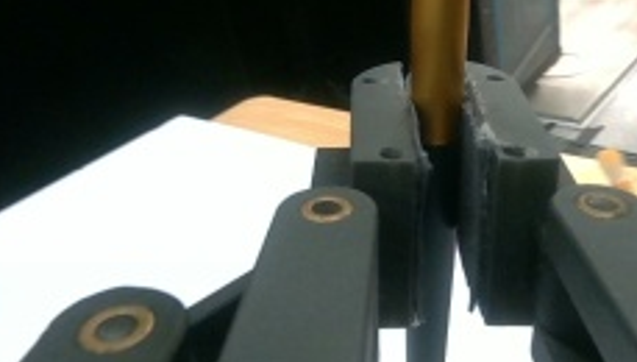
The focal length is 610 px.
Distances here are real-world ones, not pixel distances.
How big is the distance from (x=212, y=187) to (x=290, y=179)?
0.070m

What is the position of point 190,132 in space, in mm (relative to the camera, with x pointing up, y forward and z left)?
(52, 647, 132)

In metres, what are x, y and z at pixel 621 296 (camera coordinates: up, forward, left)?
(-0.012, 0.059, -0.031)

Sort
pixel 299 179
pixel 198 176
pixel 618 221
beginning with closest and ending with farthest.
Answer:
pixel 618 221 < pixel 299 179 < pixel 198 176

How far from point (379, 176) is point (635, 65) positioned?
2331mm

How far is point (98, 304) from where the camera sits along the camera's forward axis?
0.066 metres

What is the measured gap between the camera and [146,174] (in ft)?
1.923

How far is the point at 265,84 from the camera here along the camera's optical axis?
162.4cm

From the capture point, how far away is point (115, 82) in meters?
1.341

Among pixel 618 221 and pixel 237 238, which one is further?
pixel 237 238

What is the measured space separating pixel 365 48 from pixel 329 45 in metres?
0.108

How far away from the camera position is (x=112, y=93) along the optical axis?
4.391ft

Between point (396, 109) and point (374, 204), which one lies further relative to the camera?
point (396, 109)

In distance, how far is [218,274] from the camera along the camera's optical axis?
434mm

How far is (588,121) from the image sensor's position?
1.807 meters

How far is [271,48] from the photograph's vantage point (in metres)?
1.559

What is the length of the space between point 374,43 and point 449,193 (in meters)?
1.440

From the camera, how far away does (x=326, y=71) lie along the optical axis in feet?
5.331

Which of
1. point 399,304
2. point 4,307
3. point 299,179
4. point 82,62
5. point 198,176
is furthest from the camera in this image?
point 82,62

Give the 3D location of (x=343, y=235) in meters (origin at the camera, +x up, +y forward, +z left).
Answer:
(-0.006, 0.072, -0.003)

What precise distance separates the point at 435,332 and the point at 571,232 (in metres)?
0.045

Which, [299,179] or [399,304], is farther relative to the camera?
[299,179]
